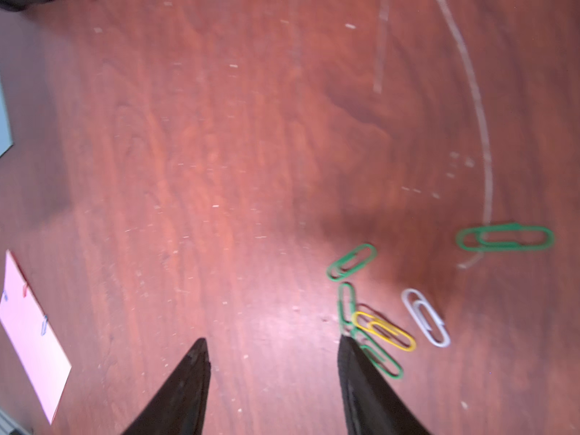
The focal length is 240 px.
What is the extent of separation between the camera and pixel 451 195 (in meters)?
0.105

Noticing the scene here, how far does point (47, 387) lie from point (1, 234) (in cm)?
22.7

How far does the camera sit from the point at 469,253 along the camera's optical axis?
0.105m

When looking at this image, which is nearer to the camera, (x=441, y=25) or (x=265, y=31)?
(x=441, y=25)

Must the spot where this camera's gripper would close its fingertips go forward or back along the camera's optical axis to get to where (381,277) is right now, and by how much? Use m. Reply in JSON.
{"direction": "forward", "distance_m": 0.025}

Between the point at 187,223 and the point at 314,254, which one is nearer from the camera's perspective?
the point at 314,254

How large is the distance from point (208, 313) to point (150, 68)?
0.172 metres

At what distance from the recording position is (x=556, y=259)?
95 mm

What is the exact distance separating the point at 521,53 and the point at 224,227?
0.155 metres

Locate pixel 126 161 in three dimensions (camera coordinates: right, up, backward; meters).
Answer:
(-0.137, 0.043, -0.196)

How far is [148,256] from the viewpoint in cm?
19.8

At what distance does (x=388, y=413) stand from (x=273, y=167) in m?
0.110

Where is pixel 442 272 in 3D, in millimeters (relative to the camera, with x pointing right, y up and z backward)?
(66, -22, -110)

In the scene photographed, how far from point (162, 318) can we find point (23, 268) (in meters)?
0.306

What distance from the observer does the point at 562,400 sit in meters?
0.099

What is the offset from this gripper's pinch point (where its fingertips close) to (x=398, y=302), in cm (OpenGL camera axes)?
(5.6, 1.2, -2.3)

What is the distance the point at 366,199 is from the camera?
0.119 meters

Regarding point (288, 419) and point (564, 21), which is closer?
point (564, 21)

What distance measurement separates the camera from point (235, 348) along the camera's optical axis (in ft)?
0.552

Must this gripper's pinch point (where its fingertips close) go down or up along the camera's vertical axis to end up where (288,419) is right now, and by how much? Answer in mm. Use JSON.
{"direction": "down", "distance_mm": 70}

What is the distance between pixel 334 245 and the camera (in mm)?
129

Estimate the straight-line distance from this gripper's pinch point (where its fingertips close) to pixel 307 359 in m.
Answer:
0.058

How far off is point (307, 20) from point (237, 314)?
164 millimetres

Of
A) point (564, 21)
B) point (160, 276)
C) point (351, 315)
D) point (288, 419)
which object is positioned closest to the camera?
point (564, 21)

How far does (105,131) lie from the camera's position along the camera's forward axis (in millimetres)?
204

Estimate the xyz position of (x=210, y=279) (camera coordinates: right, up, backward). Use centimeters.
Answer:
(-5.7, -4.1, -17.0)

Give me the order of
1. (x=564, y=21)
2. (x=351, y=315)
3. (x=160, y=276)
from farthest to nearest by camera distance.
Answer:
(x=160, y=276) → (x=351, y=315) → (x=564, y=21)
